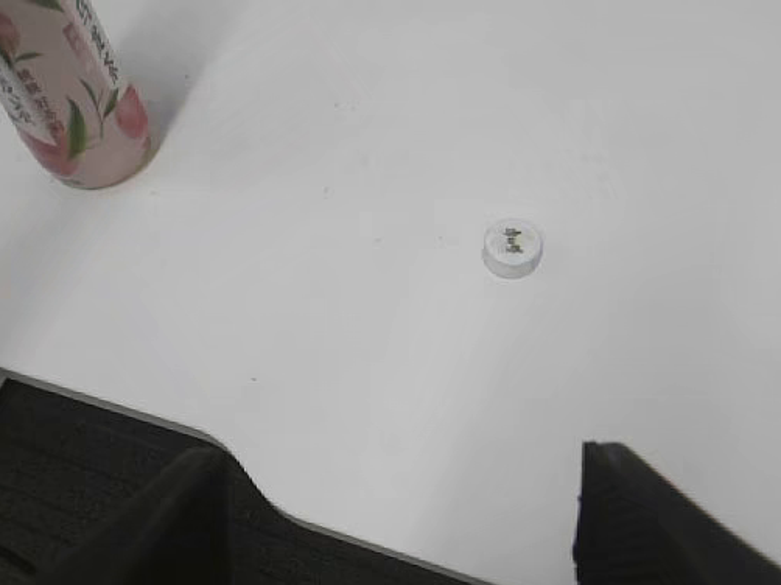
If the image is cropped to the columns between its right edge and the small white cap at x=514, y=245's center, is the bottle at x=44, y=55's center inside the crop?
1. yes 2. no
2.
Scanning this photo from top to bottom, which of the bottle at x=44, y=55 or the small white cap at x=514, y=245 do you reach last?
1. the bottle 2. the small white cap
2.
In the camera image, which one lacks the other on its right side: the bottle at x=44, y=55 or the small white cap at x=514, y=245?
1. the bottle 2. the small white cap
2.
